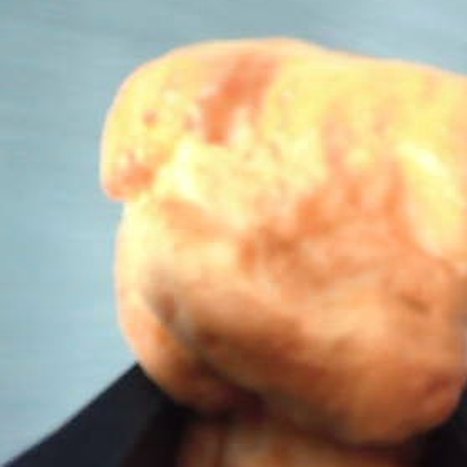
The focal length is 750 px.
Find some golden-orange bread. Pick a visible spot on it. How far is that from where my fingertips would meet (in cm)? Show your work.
Where the fingertips would meet: pixel (300, 341), depth ≈ 12.3 cm
Golden-orange bread: pixel (332, 205), depth ≈ 7.8 cm
Ahead = object depth − fingertip depth = 7.8 − 12.3 = -4.5 cm
Right of the fingertips ≈ 0.3 cm
Down from the fingertips ≈ -2.5 cm
Straight-line distance = √(ahead² + right² + down²) = √((-4.5)² + 0.3² + (-2.5)²) = 5.2 cm
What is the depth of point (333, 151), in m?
0.078
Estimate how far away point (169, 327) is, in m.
0.080
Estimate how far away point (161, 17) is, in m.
0.275
